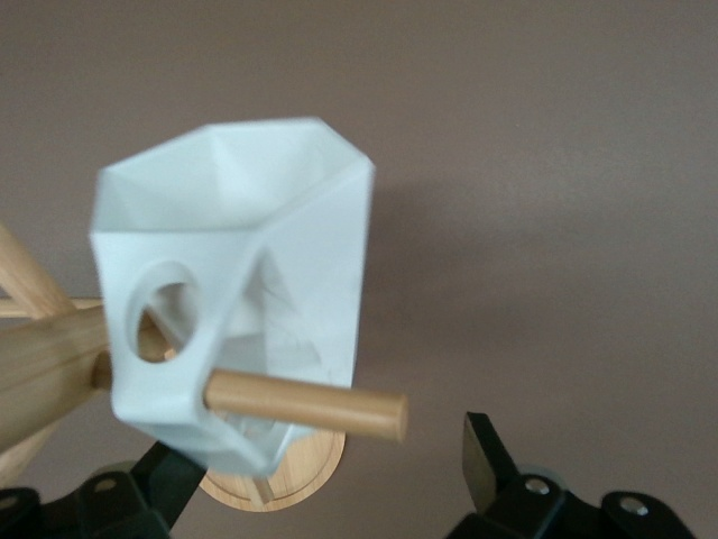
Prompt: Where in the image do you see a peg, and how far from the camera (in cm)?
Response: <305, 404>, 9.7 cm

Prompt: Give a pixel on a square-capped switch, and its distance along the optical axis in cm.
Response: no square-capped switch visible

